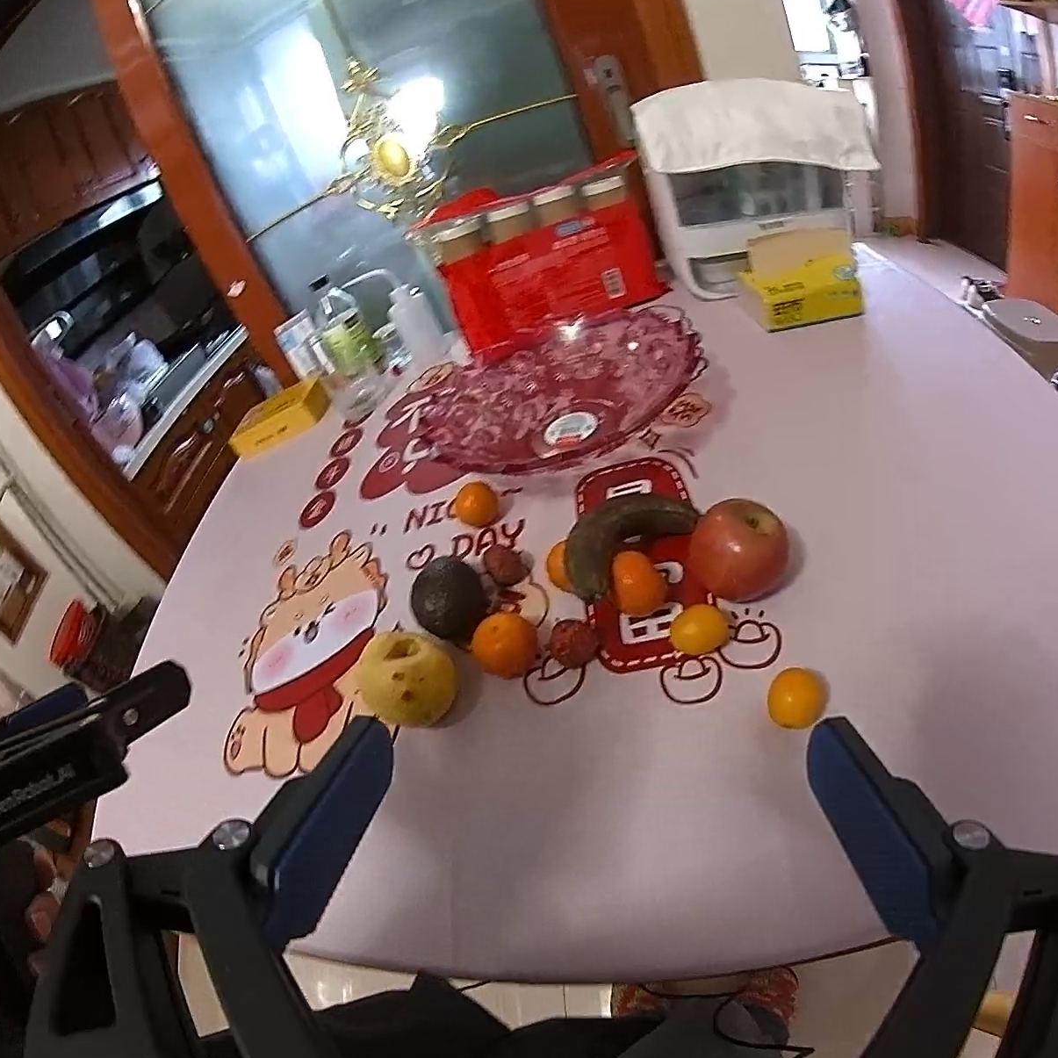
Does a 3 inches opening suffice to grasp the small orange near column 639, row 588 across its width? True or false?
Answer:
True
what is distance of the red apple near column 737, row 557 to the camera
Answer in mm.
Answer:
About 322 millimetres
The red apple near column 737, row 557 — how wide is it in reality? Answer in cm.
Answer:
About 6.4 centimetres
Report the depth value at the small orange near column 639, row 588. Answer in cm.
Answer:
About 34.2 centimetres
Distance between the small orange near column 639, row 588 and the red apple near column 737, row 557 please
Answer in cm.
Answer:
About 6.5 centimetres
